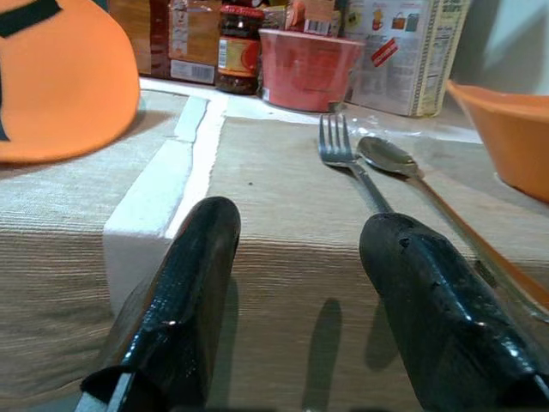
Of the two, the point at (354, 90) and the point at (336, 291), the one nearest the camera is the point at (336, 291).
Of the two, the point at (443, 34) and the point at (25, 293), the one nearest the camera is the point at (25, 293).
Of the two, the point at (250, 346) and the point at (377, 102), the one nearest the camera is the point at (250, 346).
